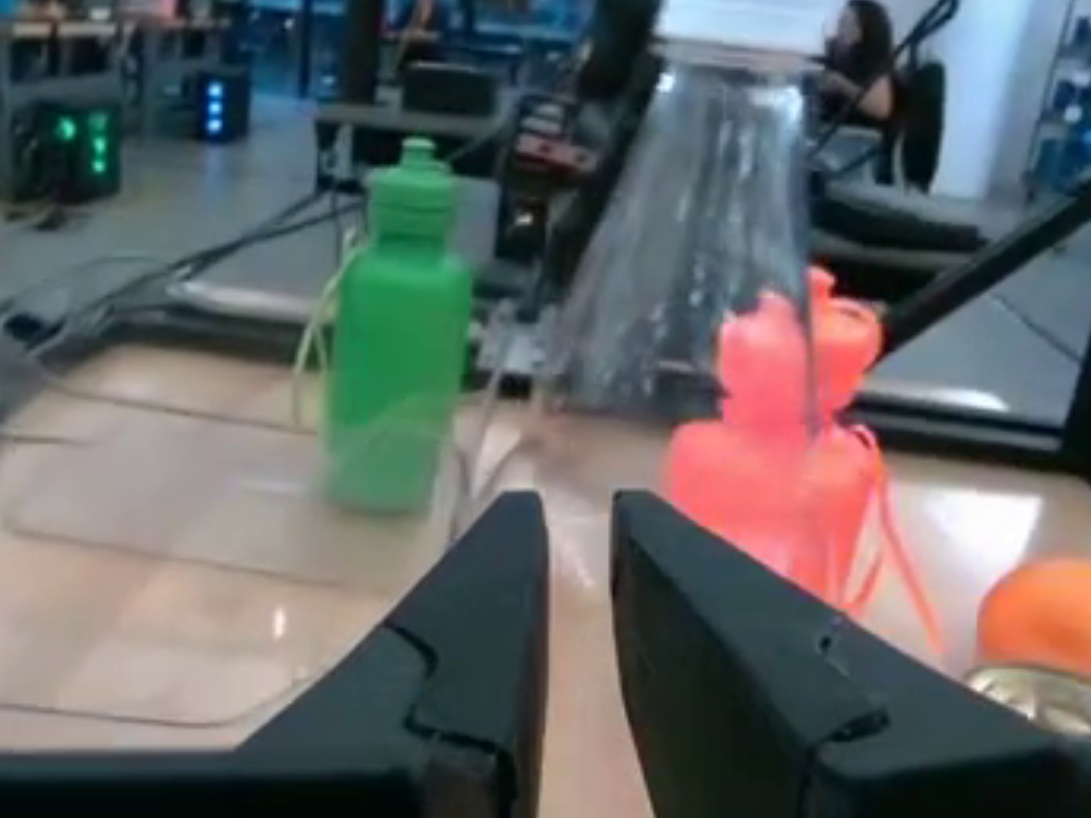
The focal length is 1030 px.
From the camera's view, which way should the can at [1057, 699] not be slid if it is meant to get closer to the green bottle at [401, 302] sideways: left or right?
a) left b) right
b)
Which side edge of the frame is the can at [1057, 699] closest to: right or left?
a) right b) left
a)
If the robot must leave behind whichever item appears nearer the top of the photo, which of the green bottle at [401, 302] or the can at [1057, 699] does it take?
a) the can b) the green bottle
a)
